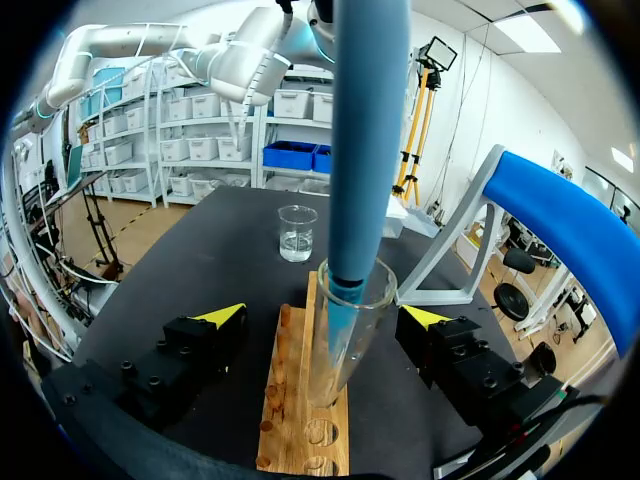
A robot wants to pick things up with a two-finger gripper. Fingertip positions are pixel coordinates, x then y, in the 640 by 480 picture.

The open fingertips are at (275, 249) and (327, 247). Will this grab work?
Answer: No

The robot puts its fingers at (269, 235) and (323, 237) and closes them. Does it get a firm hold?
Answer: Yes

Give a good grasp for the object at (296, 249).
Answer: [[270, 233], [321, 239]]

